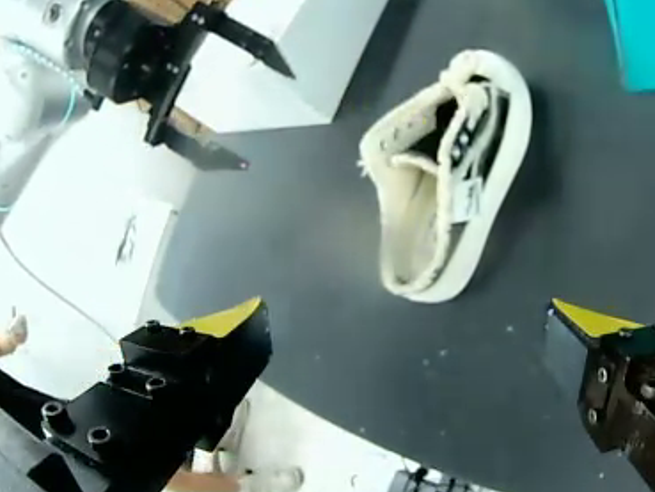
How much further away from here is the spot at pixel (203, 121) than the spot at pixel (471, 82)? A rough figure will do.
Along the optical axis, the spot at pixel (203, 121) is offset behind the spot at pixel (471, 82) by 44 cm.
From the camera, how far is the spot at pixel (348, 386)? A rough figure will do.
The spot at pixel (348, 386) has a depth from the camera of 37 cm.
What's the range from the camera to the spot at pixel (270, 444)? A rough figure will do.
The depth of the spot at pixel (270, 444) is 140 cm.
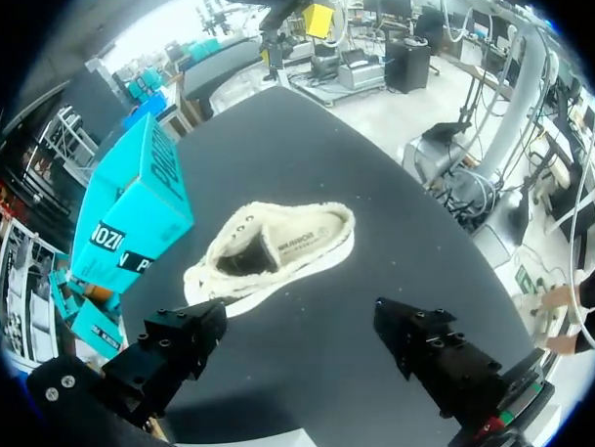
How much further away from here is the spot at pixel (424, 85) than the spot at pixel (333, 376)? A rough figure will do.
Along the optical axis, the spot at pixel (424, 85) is offset behind the spot at pixel (333, 376) by 142 cm.
From the camera, how far is the spot at pixel (299, 80)? A rough figure will do.
The spot at pixel (299, 80) has a depth from the camera of 193 cm.
What's the range from the camera to the spot at pixel (236, 175)? A rough figure will do.
The depth of the spot at pixel (236, 175) is 41 cm.
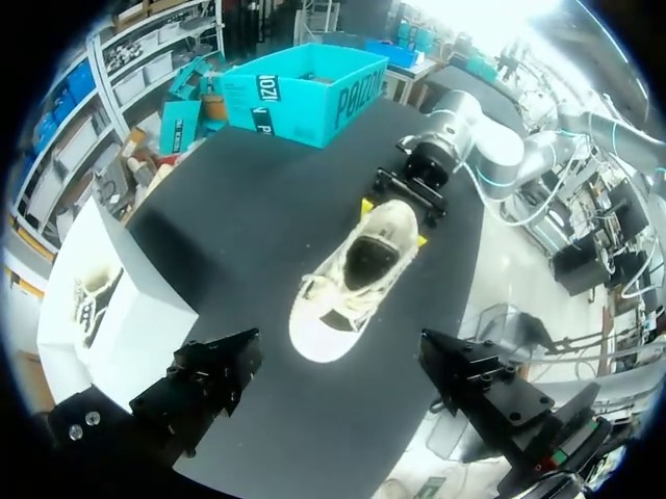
How much further away from here is the spot at pixel (374, 109) than the spot at pixel (240, 227)? A rough figure will do.
Along the optical axis, the spot at pixel (374, 109) is offset behind the spot at pixel (240, 227) by 20 cm.
From the camera, how far is the spot at pixel (513, 299)? A rough figure will do.
The spot at pixel (513, 299) has a depth from the camera of 117 cm.
What's the range from the camera to the spot at pixel (350, 403)? A rough figure will do.
The depth of the spot at pixel (350, 403) is 25 cm.
